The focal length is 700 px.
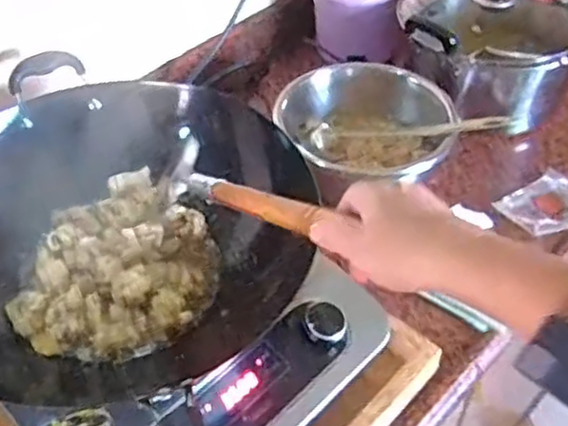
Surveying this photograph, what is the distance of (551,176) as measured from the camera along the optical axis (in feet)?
3.28

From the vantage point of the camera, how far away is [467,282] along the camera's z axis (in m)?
0.41

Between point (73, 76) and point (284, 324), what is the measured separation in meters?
0.39

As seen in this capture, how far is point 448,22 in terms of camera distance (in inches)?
43.63

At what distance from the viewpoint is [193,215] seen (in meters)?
0.77

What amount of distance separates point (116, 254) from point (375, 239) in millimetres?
365

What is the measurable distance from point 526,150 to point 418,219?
71.7 centimetres

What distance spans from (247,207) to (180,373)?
0.643 ft

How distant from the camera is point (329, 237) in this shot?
1.610ft

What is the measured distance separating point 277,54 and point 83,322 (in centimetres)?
64.0

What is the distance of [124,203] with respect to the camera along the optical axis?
0.76 meters

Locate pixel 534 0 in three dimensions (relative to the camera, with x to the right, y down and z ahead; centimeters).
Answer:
(38.4, -33.3, 111.1)

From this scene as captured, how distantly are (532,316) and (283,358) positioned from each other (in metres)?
0.33

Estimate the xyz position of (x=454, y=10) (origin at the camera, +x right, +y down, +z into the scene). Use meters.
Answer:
(0.259, -0.315, 1.092)

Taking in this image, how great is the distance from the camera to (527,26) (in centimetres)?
113.6

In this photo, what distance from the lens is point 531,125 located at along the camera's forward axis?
1.09m

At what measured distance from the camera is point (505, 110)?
1.07 meters

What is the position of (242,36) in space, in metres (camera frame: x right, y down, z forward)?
(-0.072, -0.295, 1.144)
